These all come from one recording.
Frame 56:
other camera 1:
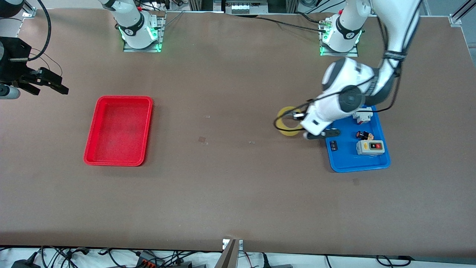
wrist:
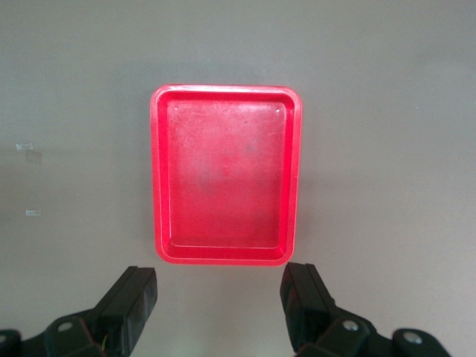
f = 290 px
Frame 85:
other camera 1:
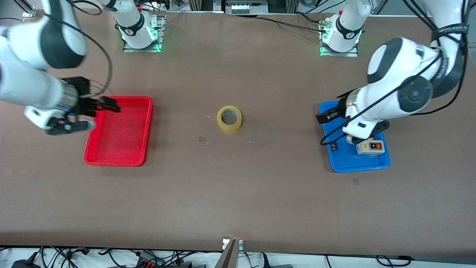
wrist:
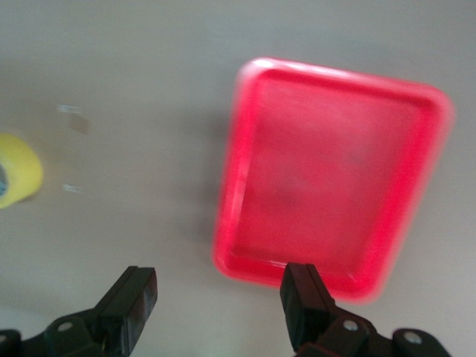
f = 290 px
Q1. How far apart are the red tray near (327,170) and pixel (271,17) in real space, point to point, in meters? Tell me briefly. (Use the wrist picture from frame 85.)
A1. Just about 0.221 metres.

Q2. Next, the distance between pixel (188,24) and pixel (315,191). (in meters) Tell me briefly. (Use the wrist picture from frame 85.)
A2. It's about 0.293 metres.

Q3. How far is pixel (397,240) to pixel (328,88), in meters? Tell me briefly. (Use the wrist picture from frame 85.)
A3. About 0.244 metres apart.

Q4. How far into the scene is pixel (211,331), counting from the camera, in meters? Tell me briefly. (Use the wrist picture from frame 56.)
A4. That's 0.616 metres.

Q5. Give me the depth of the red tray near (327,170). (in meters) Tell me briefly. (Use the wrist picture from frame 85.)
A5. That's 0.422 metres.

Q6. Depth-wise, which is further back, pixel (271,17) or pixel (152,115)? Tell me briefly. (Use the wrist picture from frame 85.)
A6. The farther one is pixel (152,115).

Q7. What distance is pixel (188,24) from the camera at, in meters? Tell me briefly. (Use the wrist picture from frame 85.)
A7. About 0.381 metres.

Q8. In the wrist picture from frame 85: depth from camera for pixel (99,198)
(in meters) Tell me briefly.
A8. Estimated at 0.479 metres.

